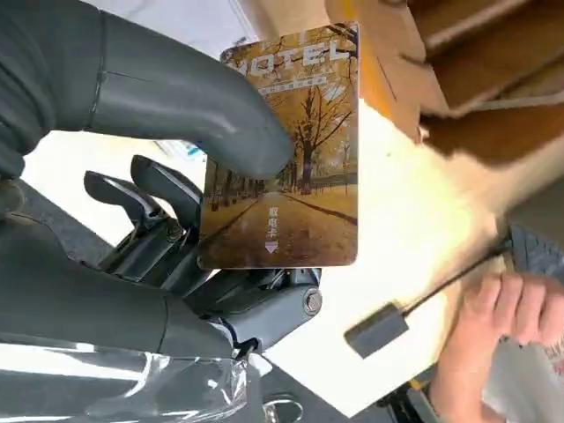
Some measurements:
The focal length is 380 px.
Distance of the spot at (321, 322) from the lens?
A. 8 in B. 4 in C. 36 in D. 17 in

D

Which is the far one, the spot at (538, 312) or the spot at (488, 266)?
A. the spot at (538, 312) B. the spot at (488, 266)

B

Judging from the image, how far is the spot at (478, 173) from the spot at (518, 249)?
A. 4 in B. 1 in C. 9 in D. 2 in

A

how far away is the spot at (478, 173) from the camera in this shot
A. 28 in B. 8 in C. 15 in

C

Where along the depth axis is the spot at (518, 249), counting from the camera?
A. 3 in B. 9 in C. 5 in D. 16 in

D

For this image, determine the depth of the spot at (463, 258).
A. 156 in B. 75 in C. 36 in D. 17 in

D

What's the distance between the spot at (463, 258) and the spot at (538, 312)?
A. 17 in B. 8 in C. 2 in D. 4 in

D

